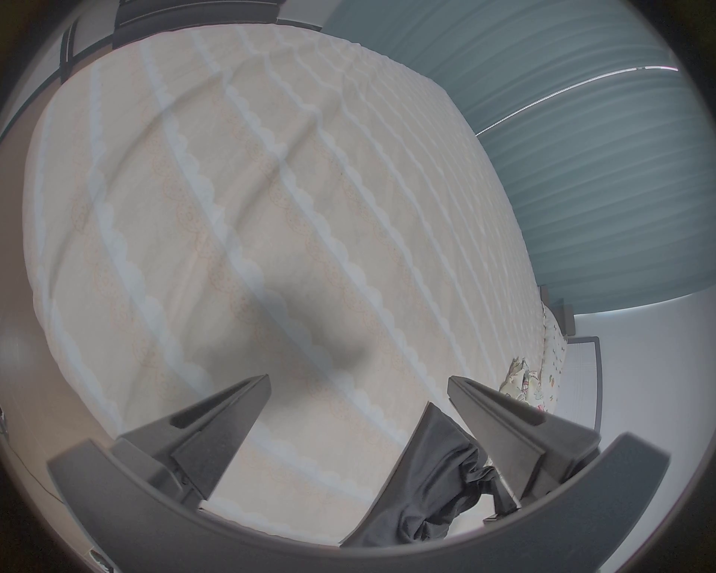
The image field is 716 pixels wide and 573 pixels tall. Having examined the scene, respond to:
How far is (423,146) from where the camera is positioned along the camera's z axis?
320 millimetres

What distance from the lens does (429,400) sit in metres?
0.220

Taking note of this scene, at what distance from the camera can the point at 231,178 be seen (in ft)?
0.417

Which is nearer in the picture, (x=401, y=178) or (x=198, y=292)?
(x=198, y=292)

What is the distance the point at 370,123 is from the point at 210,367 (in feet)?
1.142

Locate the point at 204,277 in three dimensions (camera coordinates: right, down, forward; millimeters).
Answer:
(-104, -6, 111)

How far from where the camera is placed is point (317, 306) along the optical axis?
15.7 centimetres

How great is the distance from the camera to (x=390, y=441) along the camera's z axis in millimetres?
176

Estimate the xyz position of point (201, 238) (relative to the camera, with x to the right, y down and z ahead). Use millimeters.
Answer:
(-109, -34, 112)

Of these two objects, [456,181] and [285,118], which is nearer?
[285,118]

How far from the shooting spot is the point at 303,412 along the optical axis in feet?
0.441

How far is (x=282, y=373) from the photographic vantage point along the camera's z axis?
0.132 metres

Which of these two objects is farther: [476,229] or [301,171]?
[476,229]

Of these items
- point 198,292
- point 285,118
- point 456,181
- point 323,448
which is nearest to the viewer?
point 198,292

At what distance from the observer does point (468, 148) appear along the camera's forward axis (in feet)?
1.823

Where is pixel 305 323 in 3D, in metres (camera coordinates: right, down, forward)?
(-0.040, 0.029, 0.149)

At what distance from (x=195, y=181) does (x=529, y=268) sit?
1365 mm

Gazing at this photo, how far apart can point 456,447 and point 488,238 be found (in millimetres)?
469

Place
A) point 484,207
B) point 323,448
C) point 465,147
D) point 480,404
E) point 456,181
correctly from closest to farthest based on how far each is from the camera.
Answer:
point 480,404
point 323,448
point 456,181
point 484,207
point 465,147

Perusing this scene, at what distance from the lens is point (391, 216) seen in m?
0.225

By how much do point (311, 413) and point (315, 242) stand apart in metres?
0.144

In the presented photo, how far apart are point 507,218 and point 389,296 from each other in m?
0.853

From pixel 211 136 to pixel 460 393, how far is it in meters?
0.255
